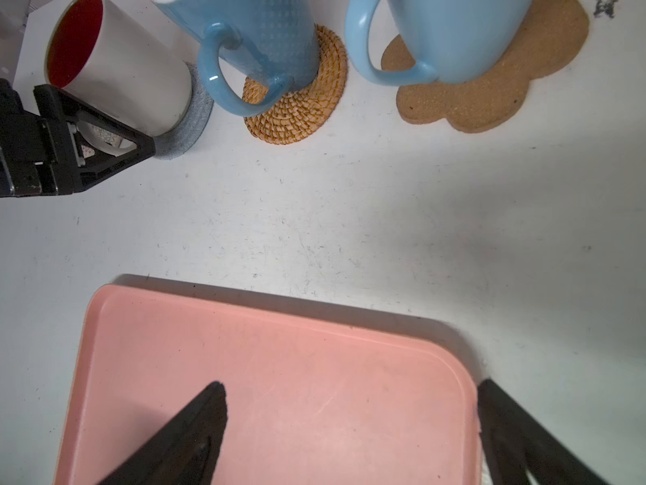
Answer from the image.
Which image half, right or left, should the arm drop a lid in so it shares a side with the handle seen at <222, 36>?
Left
Suppose the patterned blue mug seen at <260, 34> gets towed away from the white mug seen at <109, 63>. Which side of the patterned blue mug seen at <260, 34> is at the back, right or left?
Left
If you cut out the white mug seen at <109, 63> and the handle and pasted them in a row keeping their left-to-right order, which would be leftmost, the handle or the white mug seen at <109, 63>?
The white mug
To get the flower-shaped cork coaster seen at <478, 103> out of the picture by the longest sideways route, do I slide it left or right?
Left
